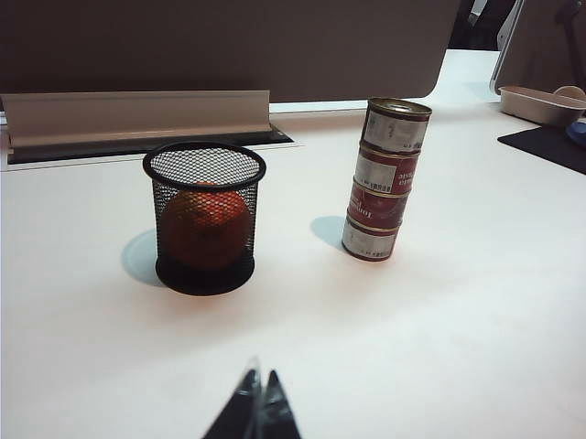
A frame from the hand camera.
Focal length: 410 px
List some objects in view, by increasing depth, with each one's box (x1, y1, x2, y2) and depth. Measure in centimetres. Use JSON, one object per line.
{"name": "black mesh pencil cup", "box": [143, 142, 266, 295], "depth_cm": 28.9}
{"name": "red apple", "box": [159, 191, 251, 270], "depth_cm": 30.9}
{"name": "stacked tin cans", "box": [342, 98, 431, 261], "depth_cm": 34.0}
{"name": "black mat", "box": [497, 127, 586, 175], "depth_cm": 79.9}
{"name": "beige plastic tray", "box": [499, 86, 586, 127], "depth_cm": 91.4}

